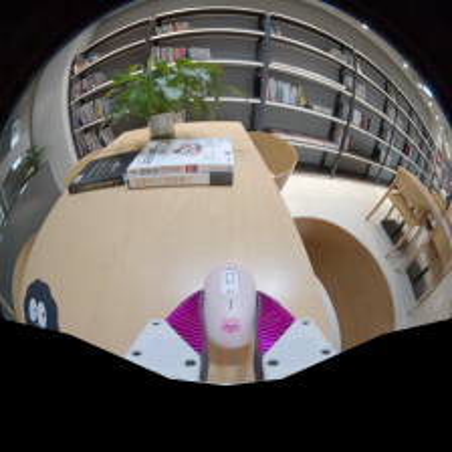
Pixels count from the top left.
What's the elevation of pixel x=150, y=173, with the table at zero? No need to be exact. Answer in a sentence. It's 4 centimetres up.
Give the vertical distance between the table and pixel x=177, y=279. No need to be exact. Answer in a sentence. Its height is 0 centimetres.
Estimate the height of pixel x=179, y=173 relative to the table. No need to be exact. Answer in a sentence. It's 3 centimetres up.
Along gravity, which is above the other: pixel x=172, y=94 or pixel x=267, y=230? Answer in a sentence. It's pixel x=172, y=94.
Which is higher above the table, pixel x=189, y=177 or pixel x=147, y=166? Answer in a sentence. Pixel x=147, y=166 is higher.
